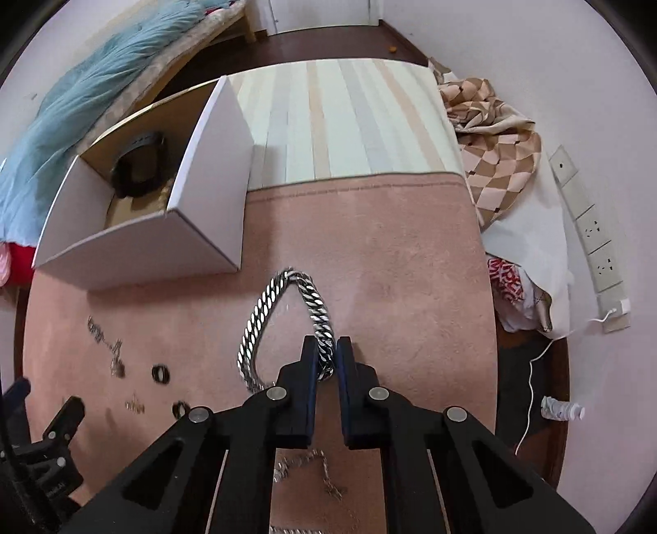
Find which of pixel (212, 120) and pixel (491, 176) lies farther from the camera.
pixel (491, 176)
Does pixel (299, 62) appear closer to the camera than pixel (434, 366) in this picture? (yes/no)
No.
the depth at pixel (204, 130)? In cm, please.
9.9
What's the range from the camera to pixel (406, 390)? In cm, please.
12.0
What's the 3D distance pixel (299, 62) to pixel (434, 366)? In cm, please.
36.4
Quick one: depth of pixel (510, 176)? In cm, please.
40.9
